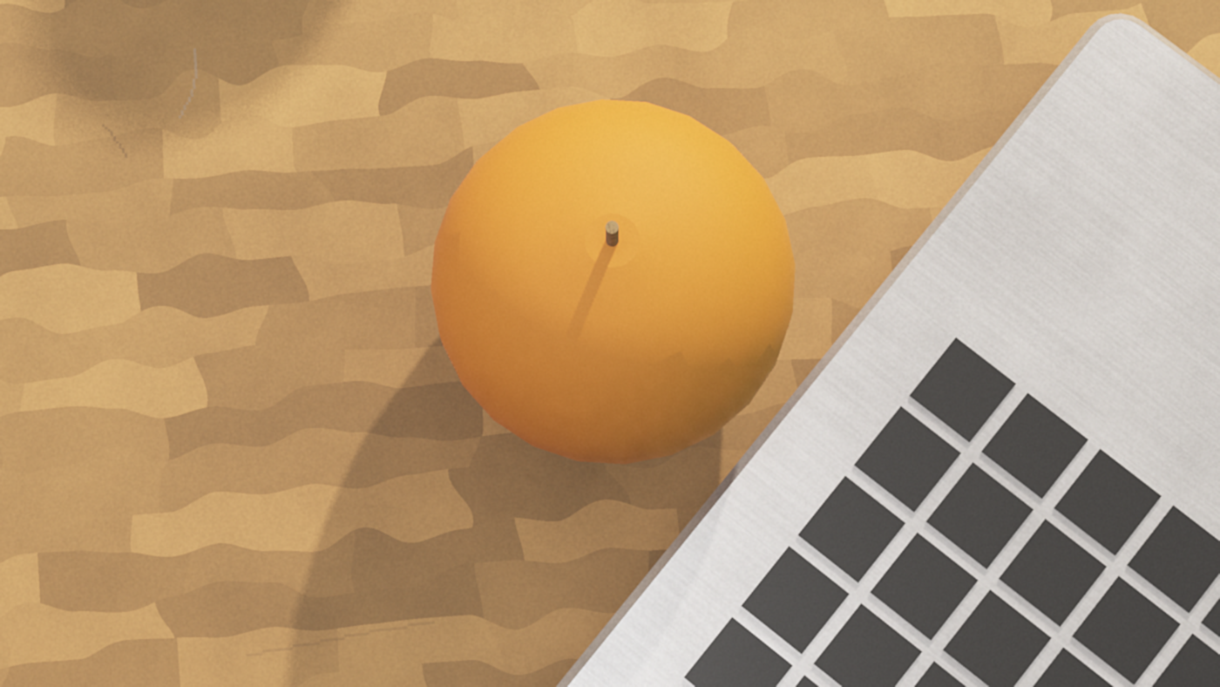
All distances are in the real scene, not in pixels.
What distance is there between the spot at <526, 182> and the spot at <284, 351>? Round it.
9 cm
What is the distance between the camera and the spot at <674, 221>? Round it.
52 cm
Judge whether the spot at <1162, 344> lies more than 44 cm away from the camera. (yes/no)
yes
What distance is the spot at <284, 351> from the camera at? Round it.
59 cm
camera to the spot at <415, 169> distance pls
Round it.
60 cm
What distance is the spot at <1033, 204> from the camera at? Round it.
58 cm
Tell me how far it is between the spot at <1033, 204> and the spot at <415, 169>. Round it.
13 cm
